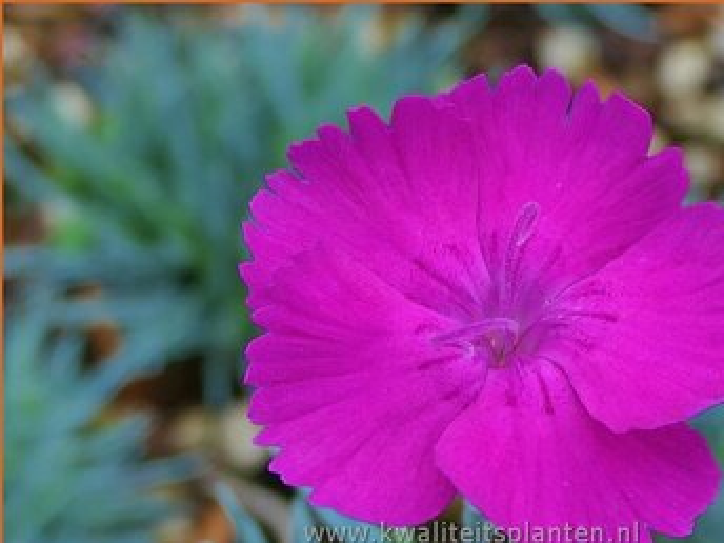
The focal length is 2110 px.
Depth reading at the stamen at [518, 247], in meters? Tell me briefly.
I'd estimate 0.108 m.
